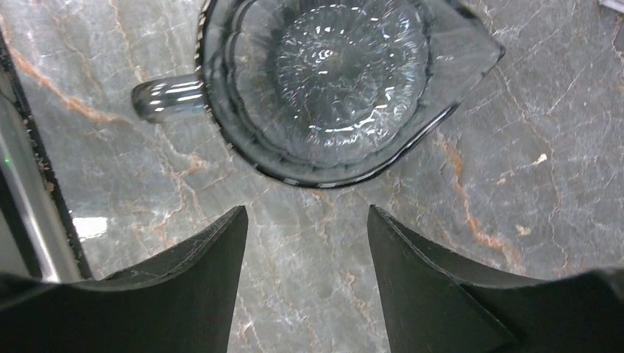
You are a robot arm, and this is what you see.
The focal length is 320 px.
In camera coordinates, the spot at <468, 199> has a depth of 20 cm.
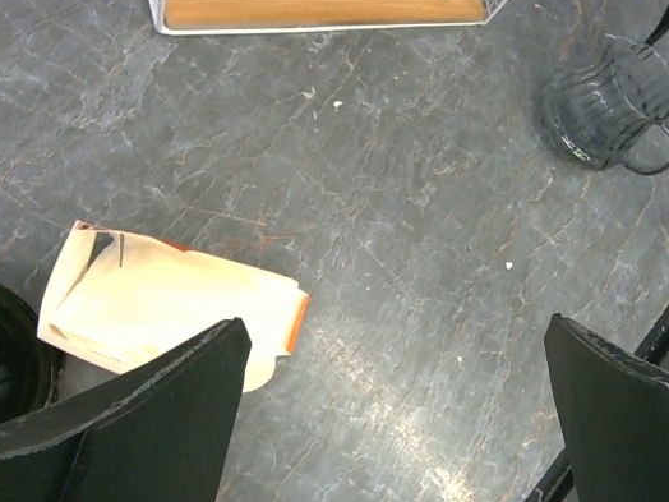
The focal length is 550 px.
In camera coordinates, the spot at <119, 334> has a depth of 28 cm.
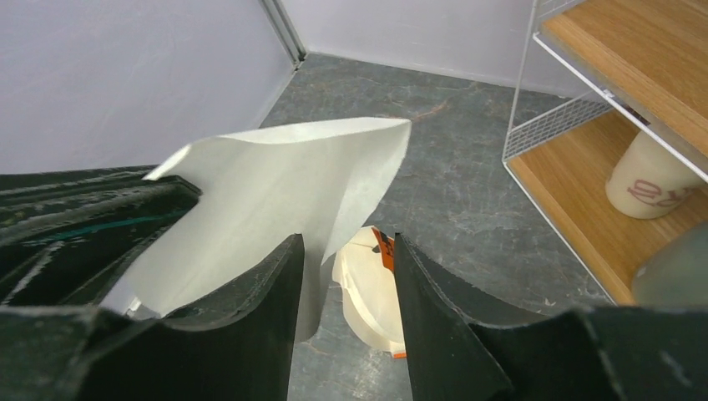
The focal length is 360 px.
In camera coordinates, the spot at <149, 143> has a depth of 62 cm.
